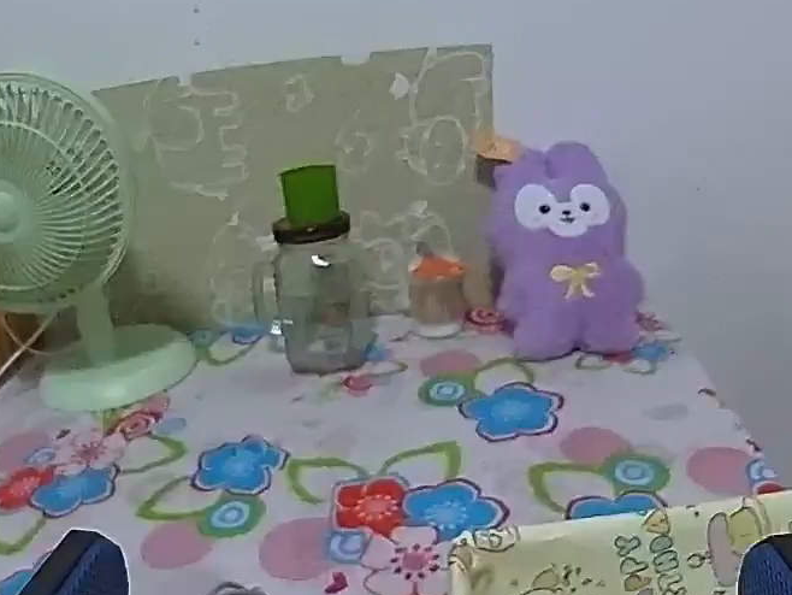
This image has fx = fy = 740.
In a horizontally flipped copy of this photo, is the green desk fan to the left or right of the purple plush bunny?
A. left
B. right
Answer: B
One person says the purple plush bunny is left of the green desk fan in the camera view; another says right. Which word did the mistaken person use: left or right?
A. right
B. left
Answer: B
Sliding the yellow patterned box located at (620, 587) straight sideways out of the frame, which way is the shorter trip, left or right?
A. right
B. left
Answer: A
If you kept only the pixel columns with index above width / 2, would the part of the yellow patterned box located at (620, 587) still be visible?
A. no
B. yes
Answer: B
